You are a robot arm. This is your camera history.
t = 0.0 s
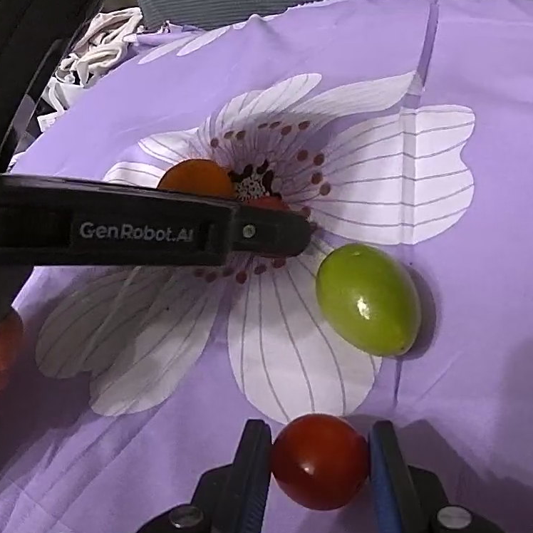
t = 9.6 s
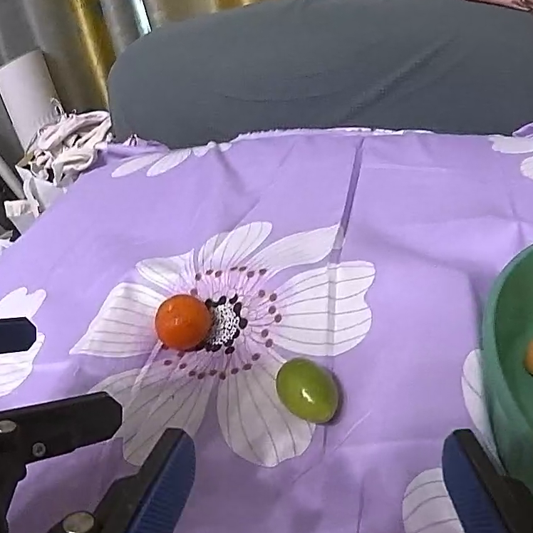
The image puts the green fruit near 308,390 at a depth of 25 cm.
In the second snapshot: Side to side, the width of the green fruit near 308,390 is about 4 cm.
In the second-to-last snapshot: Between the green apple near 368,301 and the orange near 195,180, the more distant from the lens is the orange.
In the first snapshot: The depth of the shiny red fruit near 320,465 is 11 cm.
